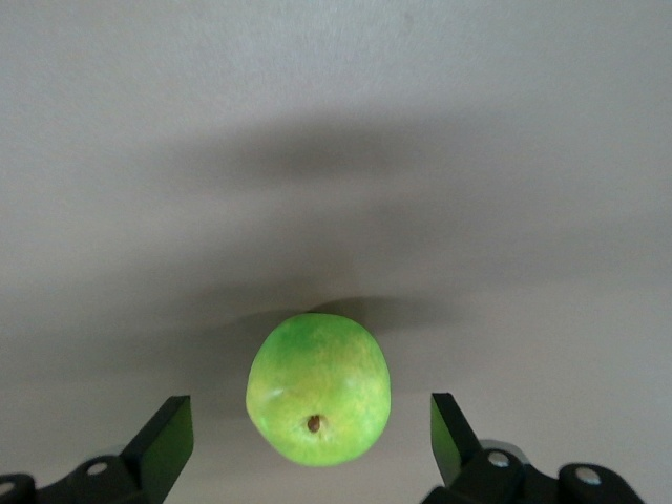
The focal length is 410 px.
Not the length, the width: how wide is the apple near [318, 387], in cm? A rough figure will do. ~8 cm
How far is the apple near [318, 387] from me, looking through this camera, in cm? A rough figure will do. ~21 cm
